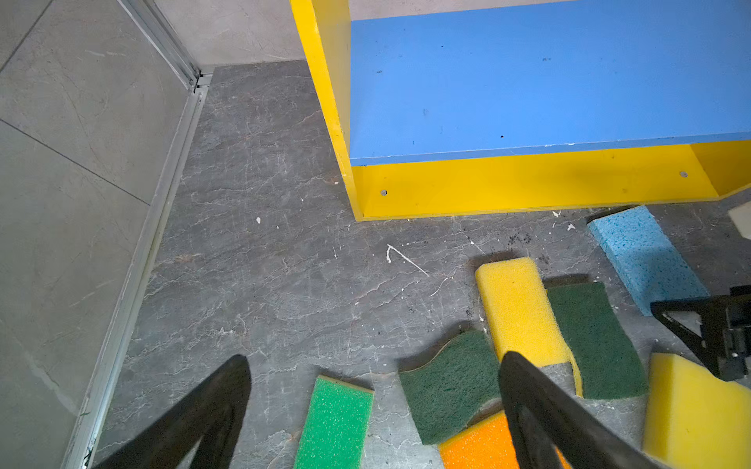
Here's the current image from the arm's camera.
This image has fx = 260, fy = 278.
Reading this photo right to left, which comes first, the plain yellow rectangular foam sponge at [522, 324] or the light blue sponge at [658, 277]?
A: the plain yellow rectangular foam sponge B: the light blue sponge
B

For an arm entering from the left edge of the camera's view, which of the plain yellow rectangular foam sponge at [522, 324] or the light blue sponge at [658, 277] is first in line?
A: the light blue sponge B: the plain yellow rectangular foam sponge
B

